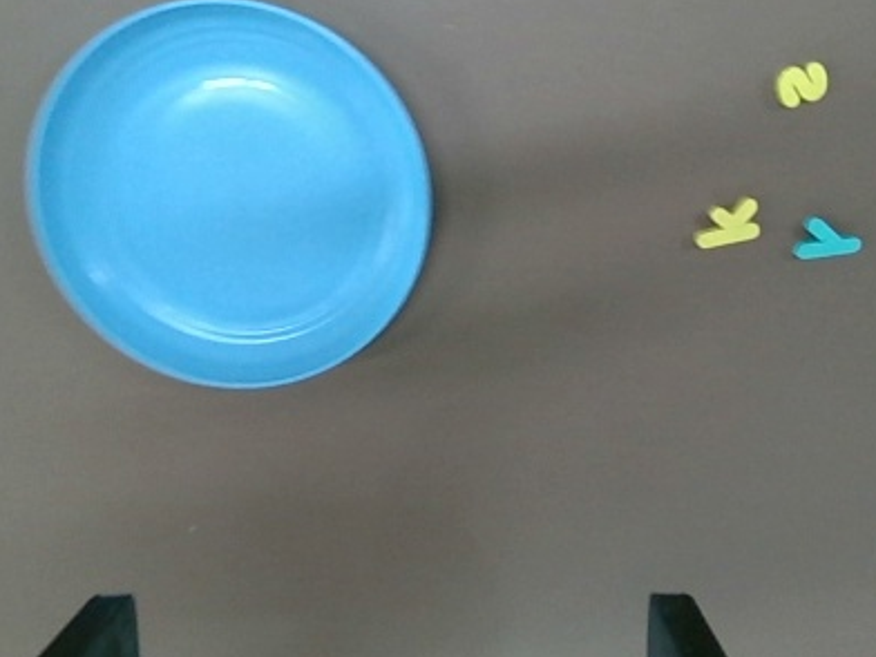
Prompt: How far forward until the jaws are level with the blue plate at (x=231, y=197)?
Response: 0.290 m

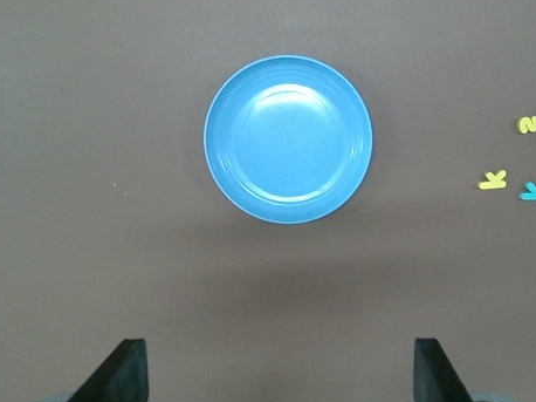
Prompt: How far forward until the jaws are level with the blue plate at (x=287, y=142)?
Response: 0.392 m

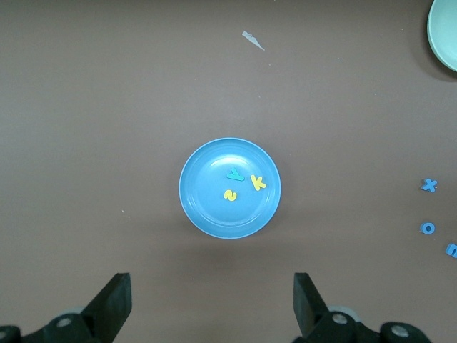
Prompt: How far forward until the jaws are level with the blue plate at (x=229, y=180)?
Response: 0.390 m

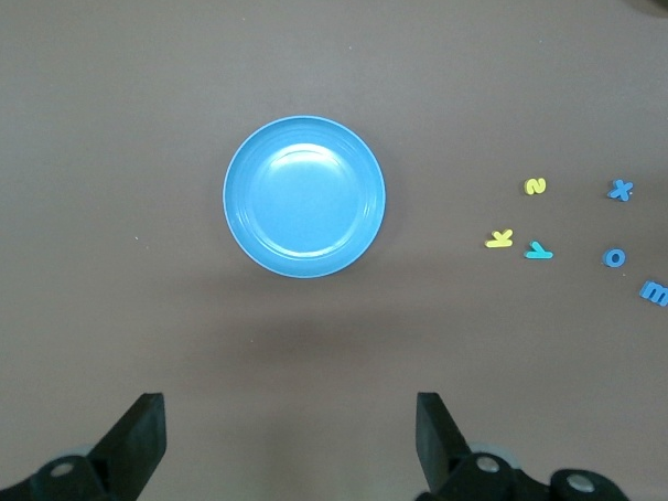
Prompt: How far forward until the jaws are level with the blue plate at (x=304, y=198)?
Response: 0.381 m

